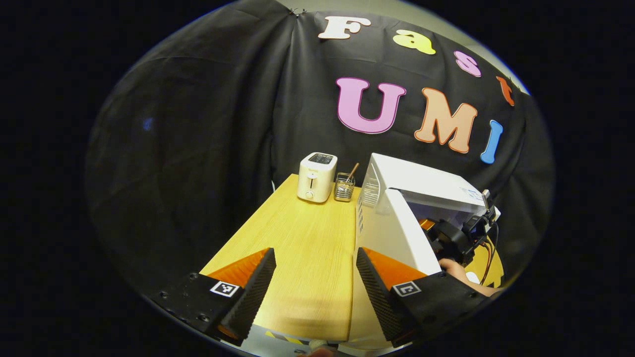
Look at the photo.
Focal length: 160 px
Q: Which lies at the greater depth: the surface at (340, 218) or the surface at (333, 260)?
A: The surface at (340, 218)
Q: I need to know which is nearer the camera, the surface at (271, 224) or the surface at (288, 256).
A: The surface at (288, 256)
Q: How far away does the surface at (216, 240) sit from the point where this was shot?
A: Roughly 50.9 centimetres
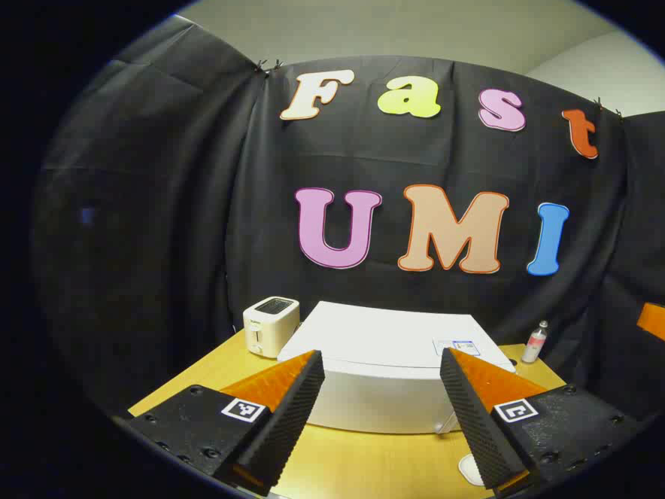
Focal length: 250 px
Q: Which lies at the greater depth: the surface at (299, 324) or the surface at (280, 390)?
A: The surface at (299, 324)
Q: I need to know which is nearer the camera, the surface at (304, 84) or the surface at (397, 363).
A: The surface at (397, 363)
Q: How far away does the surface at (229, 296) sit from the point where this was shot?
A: Roughly 92.5 centimetres
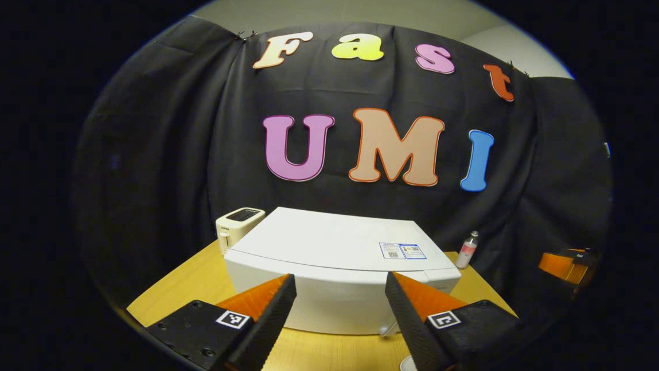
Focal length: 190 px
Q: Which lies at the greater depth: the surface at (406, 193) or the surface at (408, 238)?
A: The surface at (406, 193)
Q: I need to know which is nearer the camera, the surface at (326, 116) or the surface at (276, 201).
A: The surface at (326, 116)
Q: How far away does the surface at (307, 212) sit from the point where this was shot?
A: Roughly 46.2 centimetres
